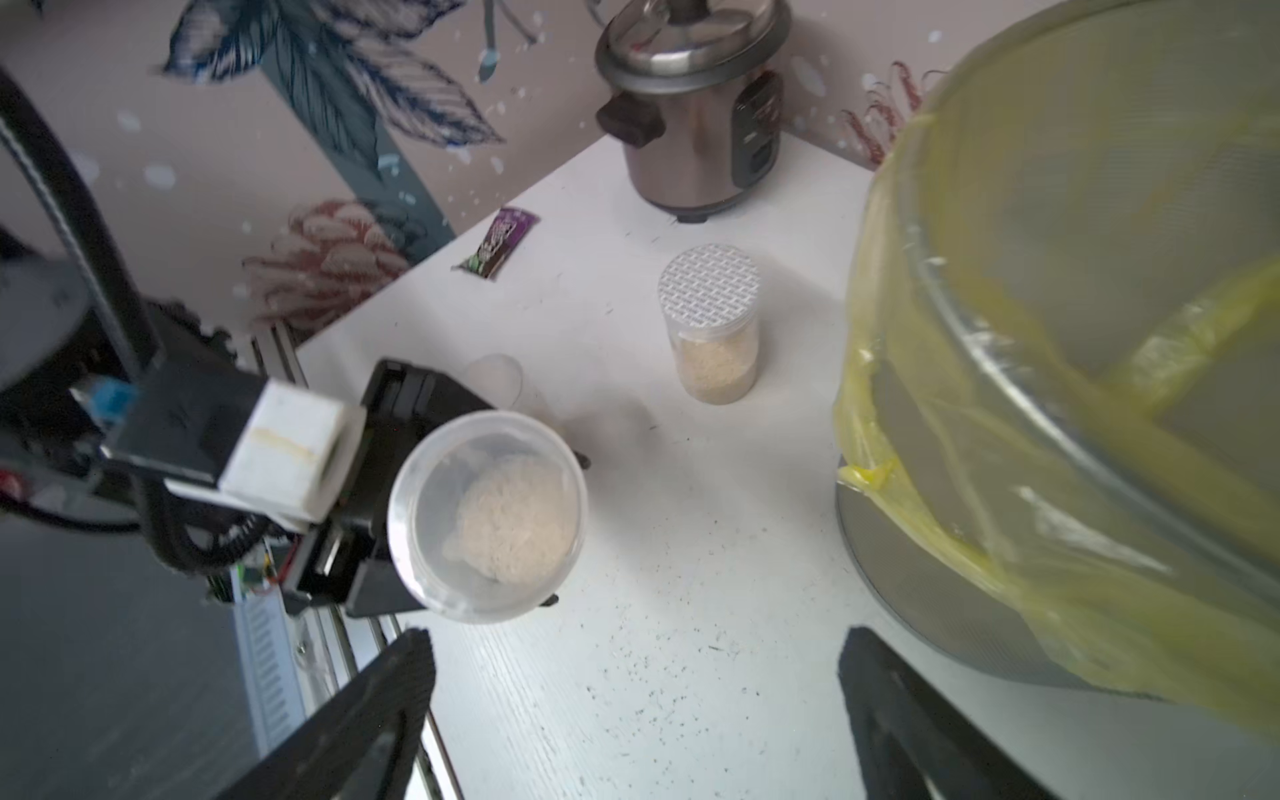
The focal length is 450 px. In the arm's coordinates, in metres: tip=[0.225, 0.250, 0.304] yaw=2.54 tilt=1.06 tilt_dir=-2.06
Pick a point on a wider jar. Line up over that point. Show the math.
Wider jar: at (709, 285)
Going straight down, the gripper lands at: (713, 698)
Gap right in the picture: about 0.026 m
Gap up in the picture: about 0.261 m
Picture right, in the arm's axes = (cos(yaw), sin(yaw)) = (cos(2.54), sin(2.54)) = (-0.824, 0.566)
Picture up, in the arm's axes = (-sin(yaw), cos(yaw)) = (-0.566, -0.824)
Move = gap right * picture right + gap up * picture up = 0.026 * (-0.824, 0.566) + 0.261 * (-0.566, -0.824) = (-0.169, -0.200) m
Target = tip + move = (0.225, 0.250) + (-0.169, -0.200) = (0.056, 0.050) m
Distance to move = sqrt((-0.169)^2 + (-0.200)^2) = 0.262 m
Already lined up (within 0.02 m)? 0.262 >= 0.02, so no
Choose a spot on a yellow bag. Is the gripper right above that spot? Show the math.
Yellow bag: at (1037, 337)
Going straight down, the gripper lands at: (713, 698)
Gap right in the picture: about 0.111 m
Gap up in the picture: about 0.072 m
Picture right, in the arm's axes = (cos(yaw), sin(yaw)) = (cos(2.54), sin(2.54)) = (-0.824, 0.566)
Picture up, in the arm's axes = (-sin(yaw), cos(yaw)) = (-0.566, -0.824)
Move = gap right * picture right + gap up * picture up = 0.111 * (-0.824, 0.566) + 0.072 * (-0.566, -0.824) = (-0.132, 0.003) m
Target = tip + move = (0.225, 0.250) + (-0.132, 0.003) = (0.093, 0.253) m
Distance to move = sqrt((-0.132)^2 + 0.003^2) = 0.132 m
Lined up (within 0.02 m)? 0.132 >= 0.02, so no
